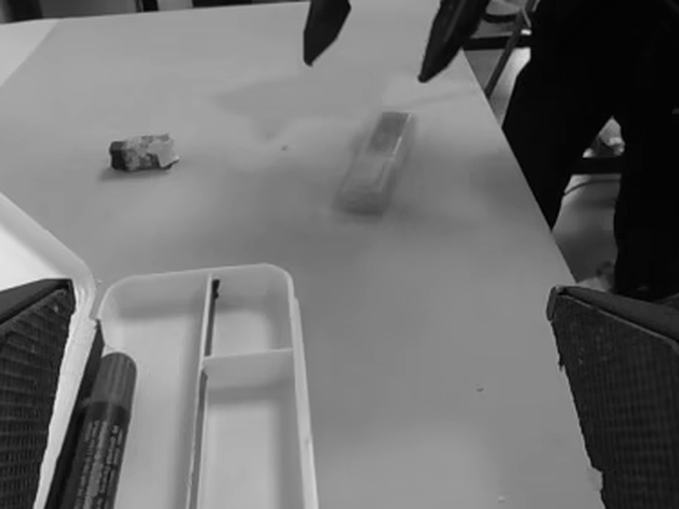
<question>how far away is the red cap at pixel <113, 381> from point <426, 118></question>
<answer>Approx. 0.298 m.</answer>
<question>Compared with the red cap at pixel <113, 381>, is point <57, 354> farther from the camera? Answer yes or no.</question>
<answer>No.</answer>
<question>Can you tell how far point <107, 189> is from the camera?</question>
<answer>Approx. 0.426 m.</answer>
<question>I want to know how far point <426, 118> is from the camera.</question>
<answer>Approx. 0.486 m.</answer>
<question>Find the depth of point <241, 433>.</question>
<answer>Approx. 0.256 m.</answer>
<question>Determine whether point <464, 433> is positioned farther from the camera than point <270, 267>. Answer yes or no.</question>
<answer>No.</answer>
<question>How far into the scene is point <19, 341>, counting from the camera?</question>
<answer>Approx. 0.078 m.</answer>
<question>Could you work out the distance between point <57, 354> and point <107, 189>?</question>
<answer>Approx. 0.354 m.</answer>
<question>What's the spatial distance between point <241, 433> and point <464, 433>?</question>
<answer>Approx. 0.079 m.</answer>
